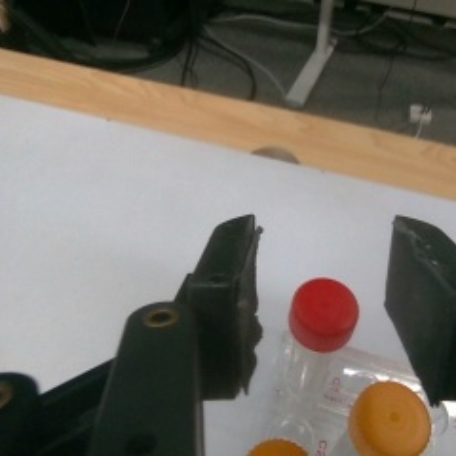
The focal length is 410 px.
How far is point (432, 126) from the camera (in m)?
1.411
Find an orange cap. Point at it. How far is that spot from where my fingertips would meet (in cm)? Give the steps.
Where the fingertips would meet: pixel (314, 259), depth ≈ 11.2 cm
Orange cap: pixel (388, 422), depth ≈ 10.9 cm
Forward = object depth - fingertip depth = 10.9 - 11.2 = -0.3 cm
Right of the fingertips ≈ 1.9 cm
Down from the fingertips ≈ 4.3 cm
Straight-line distance = √(forward² + right² + down²) = √((-0.3)² + 1.9² + 4.3²) = 4.7 cm
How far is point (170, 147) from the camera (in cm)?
35.4
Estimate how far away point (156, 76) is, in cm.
154.7
